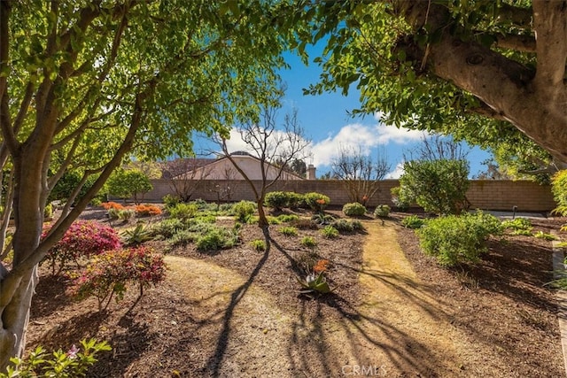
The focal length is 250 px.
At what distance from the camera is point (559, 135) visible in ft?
4.10

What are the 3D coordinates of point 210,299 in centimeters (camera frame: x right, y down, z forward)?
(-114, 172, 392)

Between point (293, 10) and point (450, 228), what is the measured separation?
15.8ft

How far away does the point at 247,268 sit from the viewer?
202 inches

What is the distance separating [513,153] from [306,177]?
17.6 metres

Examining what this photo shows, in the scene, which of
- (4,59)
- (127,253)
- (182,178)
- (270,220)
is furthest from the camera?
(182,178)

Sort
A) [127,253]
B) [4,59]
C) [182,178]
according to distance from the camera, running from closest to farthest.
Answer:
[4,59] → [127,253] → [182,178]

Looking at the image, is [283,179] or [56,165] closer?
[56,165]

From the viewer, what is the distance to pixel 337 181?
16.0 m

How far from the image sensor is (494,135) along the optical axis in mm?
4848

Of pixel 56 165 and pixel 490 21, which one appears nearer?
pixel 490 21

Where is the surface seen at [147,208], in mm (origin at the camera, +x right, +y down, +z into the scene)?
(-5989, 858, 11086)

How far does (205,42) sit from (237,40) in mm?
1307

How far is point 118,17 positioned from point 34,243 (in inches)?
81.0

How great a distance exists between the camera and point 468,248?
4.61m

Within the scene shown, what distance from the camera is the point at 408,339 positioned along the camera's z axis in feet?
9.68

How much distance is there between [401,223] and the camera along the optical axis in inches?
380

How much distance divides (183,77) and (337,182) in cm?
1400

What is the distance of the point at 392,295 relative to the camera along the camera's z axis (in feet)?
13.3

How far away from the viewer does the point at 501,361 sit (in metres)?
2.59

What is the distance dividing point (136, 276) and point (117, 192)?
1273 cm

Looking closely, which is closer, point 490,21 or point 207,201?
point 490,21

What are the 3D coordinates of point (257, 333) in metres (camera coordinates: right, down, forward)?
(-0.32, 1.77, 3.09)
